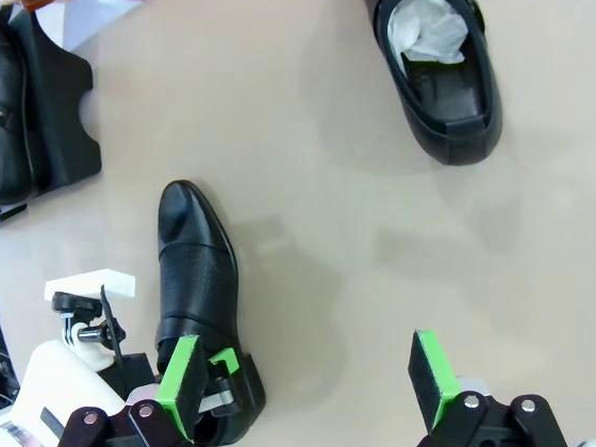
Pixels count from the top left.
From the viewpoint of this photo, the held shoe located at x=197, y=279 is 0.35 metres away.
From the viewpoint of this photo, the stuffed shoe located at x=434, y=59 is 0.26 metres away.
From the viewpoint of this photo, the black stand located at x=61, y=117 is 0.40 metres away.
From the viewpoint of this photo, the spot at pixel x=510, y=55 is 0.28 metres away.
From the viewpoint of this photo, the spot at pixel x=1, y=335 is 2.08 metres away.
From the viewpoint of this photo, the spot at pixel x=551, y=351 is 0.29 metres away.
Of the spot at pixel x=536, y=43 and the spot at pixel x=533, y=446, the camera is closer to the spot at pixel x=533, y=446.
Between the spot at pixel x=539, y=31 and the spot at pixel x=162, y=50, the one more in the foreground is the spot at pixel x=539, y=31.
